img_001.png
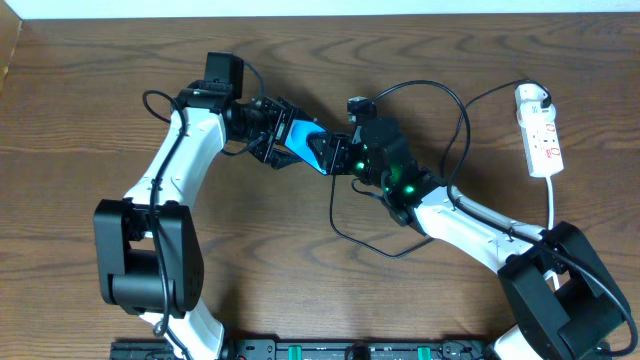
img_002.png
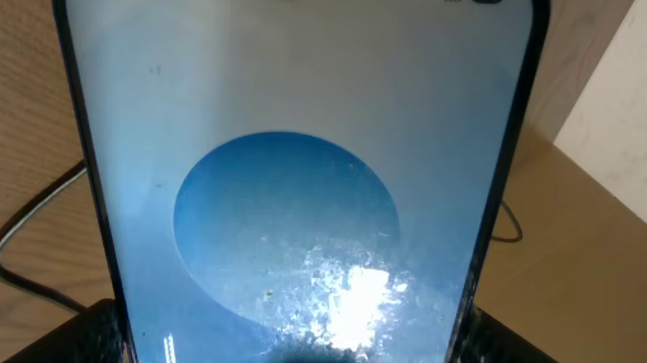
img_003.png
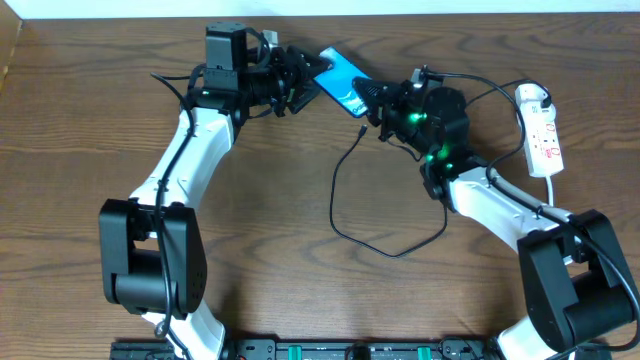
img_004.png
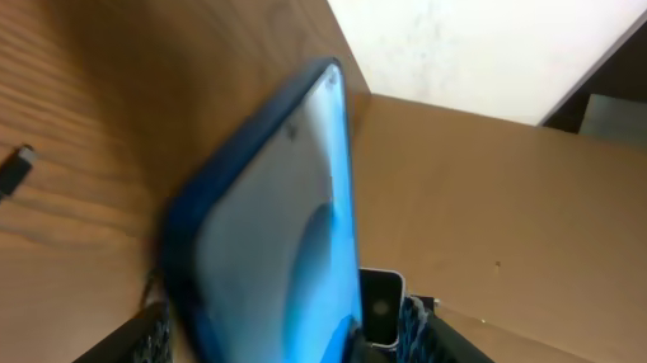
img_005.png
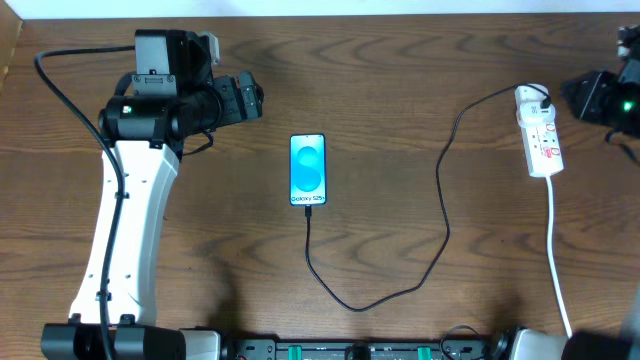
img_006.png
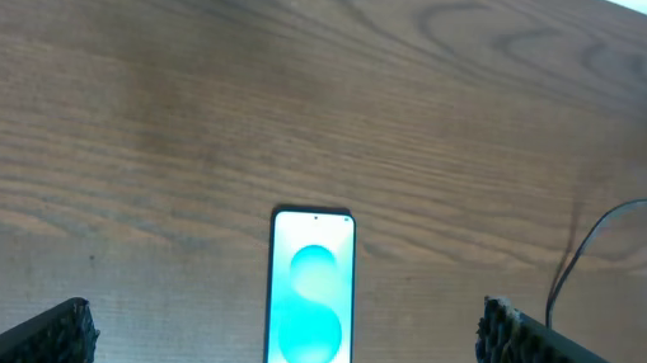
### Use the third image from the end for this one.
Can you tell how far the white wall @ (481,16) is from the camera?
Roughly 52 centimetres.

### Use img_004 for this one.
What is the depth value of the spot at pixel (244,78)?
Maybe 43 centimetres.

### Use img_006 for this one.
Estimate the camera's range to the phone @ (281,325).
It's about 33 centimetres away.

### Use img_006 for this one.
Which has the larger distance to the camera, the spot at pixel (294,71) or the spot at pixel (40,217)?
My answer is the spot at pixel (294,71).

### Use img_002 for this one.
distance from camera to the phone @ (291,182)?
Its depth is about 7 centimetres.

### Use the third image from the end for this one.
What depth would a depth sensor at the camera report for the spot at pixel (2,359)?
25 centimetres.

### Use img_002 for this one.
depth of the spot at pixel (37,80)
I'd say 14 centimetres.

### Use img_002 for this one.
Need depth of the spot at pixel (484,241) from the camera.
Looks like 8 centimetres.

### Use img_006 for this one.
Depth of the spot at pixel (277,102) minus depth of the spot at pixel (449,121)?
Just about -7 centimetres.

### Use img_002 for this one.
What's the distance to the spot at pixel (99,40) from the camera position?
6 centimetres or so.

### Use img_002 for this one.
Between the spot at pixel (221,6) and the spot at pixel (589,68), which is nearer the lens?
Pretty sure it's the spot at pixel (221,6).

